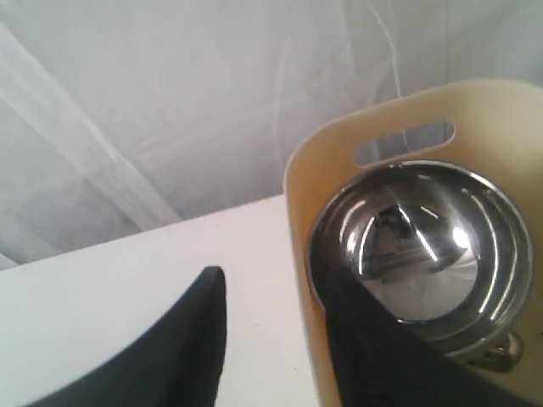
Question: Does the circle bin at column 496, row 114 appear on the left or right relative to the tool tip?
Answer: From what I can see, right.

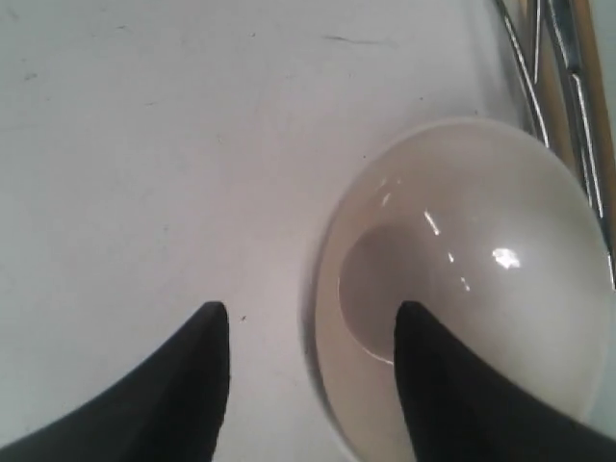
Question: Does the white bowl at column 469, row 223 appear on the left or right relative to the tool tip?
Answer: From what I can see, right.

